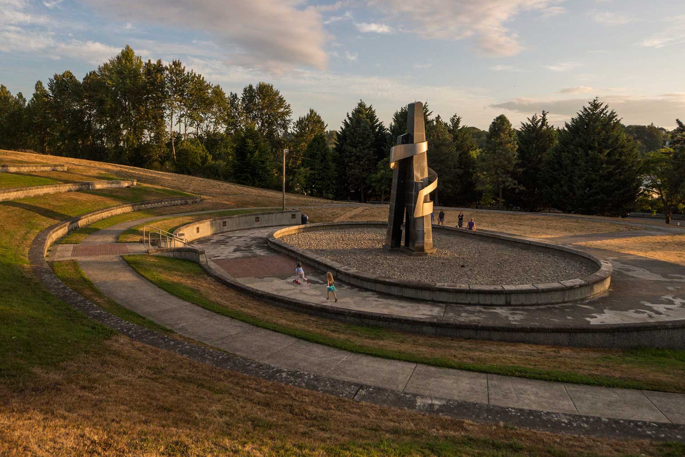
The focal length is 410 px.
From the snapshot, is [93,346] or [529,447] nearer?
[529,447]

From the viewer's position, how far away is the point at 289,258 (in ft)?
73.4

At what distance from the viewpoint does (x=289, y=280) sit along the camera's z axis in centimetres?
1829

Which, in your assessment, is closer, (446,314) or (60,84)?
(446,314)

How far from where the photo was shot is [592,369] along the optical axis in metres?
10.5

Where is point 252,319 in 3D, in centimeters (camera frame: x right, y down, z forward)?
(-287, 286, 1305)

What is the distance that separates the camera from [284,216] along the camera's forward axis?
37.4 metres

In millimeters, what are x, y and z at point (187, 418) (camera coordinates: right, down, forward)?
(-2588, 3151, 6888)

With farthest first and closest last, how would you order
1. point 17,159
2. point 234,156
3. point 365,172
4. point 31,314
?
point 234,156, point 365,172, point 17,159, point 31,314

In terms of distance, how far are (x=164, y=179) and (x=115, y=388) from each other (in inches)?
1976

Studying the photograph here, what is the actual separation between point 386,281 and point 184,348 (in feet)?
27.4

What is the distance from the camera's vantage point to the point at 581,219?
40117 millimetres

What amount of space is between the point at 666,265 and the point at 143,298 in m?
25.1

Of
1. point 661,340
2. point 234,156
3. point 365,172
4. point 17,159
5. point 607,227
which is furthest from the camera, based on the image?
point 234,156

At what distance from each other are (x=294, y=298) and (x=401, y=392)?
7.26m

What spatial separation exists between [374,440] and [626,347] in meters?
10.2

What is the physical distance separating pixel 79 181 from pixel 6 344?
36.1 m

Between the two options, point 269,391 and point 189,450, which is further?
point 269,391

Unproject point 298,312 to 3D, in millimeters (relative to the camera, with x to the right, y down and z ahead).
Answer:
(-1567, 2994, 14684)

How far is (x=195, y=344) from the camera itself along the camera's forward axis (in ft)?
35.1

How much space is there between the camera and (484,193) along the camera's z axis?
5504 cm

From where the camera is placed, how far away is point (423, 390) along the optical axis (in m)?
9.15

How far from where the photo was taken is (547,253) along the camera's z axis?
23.7 m
